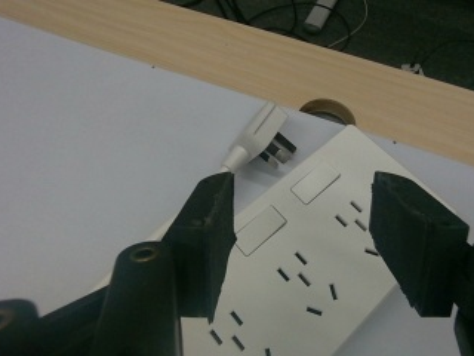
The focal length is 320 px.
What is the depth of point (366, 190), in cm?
18.8
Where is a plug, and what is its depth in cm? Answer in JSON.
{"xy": [259, 141], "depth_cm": 19.3}
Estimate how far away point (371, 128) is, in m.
0.268
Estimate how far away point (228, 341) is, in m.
0.151
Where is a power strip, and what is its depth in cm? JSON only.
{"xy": [310, 279], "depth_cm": 16.5}
